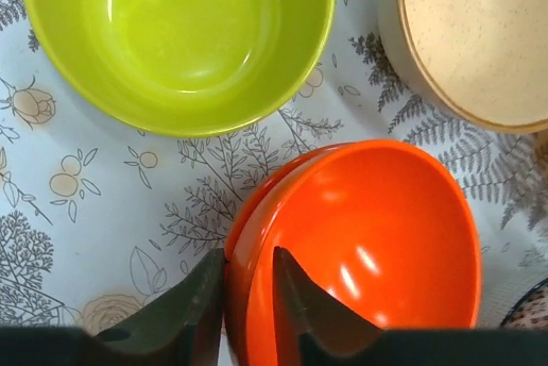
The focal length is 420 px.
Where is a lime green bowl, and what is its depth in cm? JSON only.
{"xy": [177, 25], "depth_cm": 19.2}
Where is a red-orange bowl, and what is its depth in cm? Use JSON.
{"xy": [369, 253], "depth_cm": 18.2}
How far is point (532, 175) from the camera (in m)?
0.242
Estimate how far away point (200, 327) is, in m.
0.090
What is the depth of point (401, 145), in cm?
14.3
